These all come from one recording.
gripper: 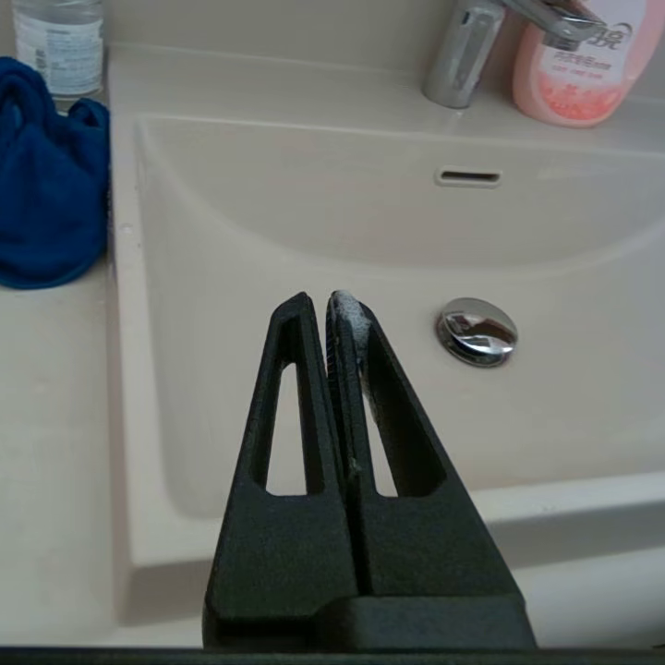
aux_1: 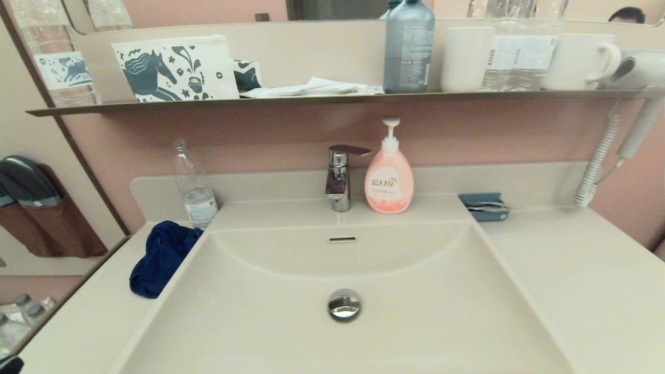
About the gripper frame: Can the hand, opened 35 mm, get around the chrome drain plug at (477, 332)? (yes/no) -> no
